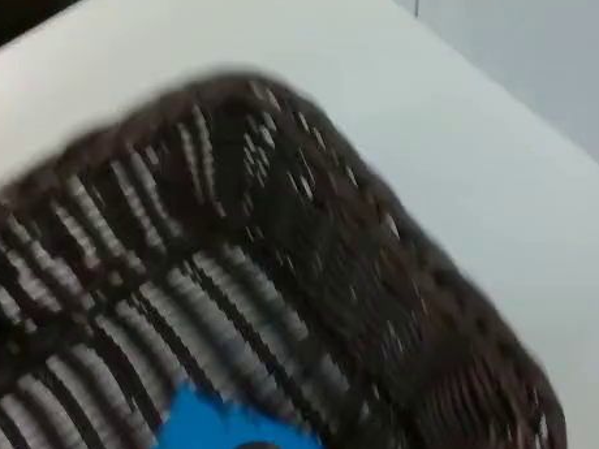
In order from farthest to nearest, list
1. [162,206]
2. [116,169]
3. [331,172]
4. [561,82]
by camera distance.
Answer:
[561,82], [162,206], [116,169], [331,172]

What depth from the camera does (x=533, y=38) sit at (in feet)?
1.920

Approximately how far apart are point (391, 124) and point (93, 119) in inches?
9.46

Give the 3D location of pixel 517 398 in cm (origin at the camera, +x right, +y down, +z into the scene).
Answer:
(9.9, 8.0, 35.6)

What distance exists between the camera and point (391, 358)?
18.34 inches

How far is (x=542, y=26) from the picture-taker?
570 mm

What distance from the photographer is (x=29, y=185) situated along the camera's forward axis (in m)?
0.454

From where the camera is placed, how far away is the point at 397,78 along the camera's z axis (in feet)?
2.128

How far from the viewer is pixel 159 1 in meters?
0.717

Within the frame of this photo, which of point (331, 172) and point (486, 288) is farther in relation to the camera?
point (486, 288)

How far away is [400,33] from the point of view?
0.673m

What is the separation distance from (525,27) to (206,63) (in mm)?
257

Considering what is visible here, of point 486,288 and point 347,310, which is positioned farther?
point 486,288

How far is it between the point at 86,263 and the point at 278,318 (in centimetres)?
13.1

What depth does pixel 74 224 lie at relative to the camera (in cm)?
49.2

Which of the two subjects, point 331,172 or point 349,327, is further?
point 349,327

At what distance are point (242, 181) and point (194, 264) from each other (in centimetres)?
8.4

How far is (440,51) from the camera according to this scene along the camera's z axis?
65.9cm

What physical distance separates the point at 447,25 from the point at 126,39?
0.270 metres

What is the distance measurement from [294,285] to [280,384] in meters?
0.070

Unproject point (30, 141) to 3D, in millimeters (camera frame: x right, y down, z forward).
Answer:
(-214, -66, 649)

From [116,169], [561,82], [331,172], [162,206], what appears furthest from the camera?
[561,82]

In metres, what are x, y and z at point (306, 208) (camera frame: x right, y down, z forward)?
(0.004, -0.009, 0.459)
